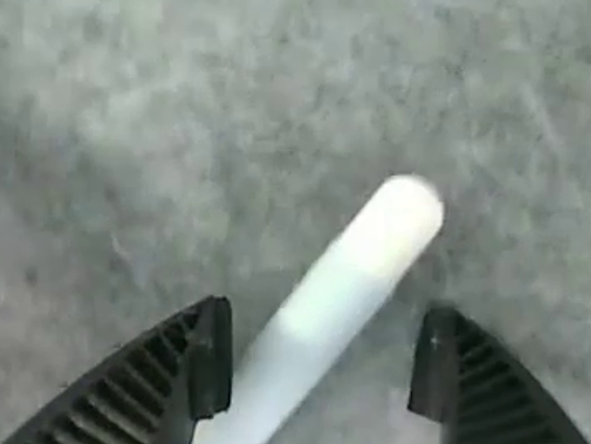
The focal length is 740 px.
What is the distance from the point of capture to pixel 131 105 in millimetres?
126

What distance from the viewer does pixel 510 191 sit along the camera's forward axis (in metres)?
0.117

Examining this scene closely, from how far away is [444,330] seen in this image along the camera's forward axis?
0.119 m

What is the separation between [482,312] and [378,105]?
37 mm

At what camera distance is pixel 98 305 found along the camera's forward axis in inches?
5.19

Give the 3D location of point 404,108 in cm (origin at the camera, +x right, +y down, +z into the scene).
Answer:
(1.7, -1.8, 11.8)

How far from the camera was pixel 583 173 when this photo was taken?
11.5 centimetres

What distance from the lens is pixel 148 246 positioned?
12.9 cm

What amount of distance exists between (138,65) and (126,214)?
0.025 meters

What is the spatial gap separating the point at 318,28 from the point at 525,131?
3.6 centimetres

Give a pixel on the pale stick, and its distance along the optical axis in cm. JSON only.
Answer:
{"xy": [331, 292], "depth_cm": 12.1}

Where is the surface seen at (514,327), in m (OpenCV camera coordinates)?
(0.035, 0.017, 0.120)

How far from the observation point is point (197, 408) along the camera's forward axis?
11.6cm

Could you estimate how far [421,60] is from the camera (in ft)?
0.384

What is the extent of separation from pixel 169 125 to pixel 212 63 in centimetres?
1.3
